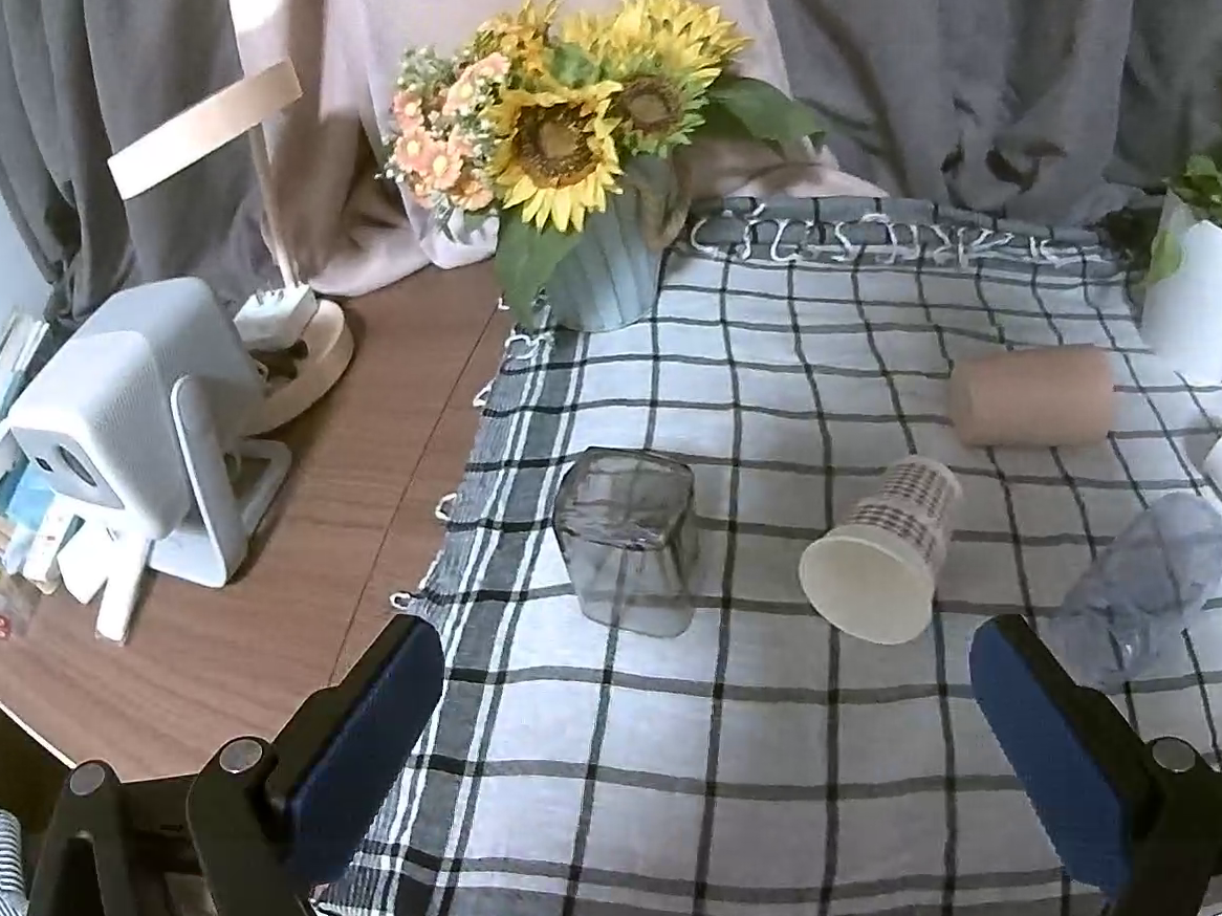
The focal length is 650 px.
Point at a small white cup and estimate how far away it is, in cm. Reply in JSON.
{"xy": [868, 574], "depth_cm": 30.3}
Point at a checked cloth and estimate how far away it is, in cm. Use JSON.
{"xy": [775, 806], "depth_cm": 26.8}
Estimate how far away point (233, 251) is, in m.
0.61
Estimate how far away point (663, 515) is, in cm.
28.7
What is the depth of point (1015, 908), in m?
0.21
